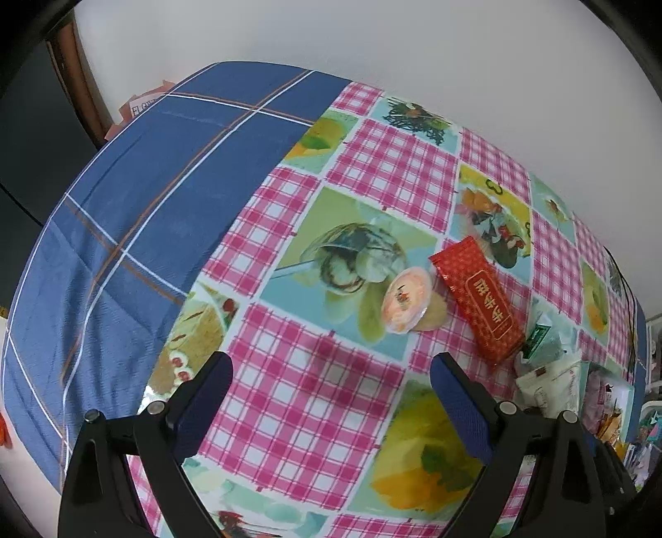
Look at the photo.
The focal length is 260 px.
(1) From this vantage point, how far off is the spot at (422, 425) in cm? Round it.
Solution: 16 centimetres.
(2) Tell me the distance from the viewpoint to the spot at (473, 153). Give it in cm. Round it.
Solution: 26 centimetres.
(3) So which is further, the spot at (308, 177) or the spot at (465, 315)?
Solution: The spot at (308, 177).
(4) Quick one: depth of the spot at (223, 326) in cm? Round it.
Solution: 17 centimetres.
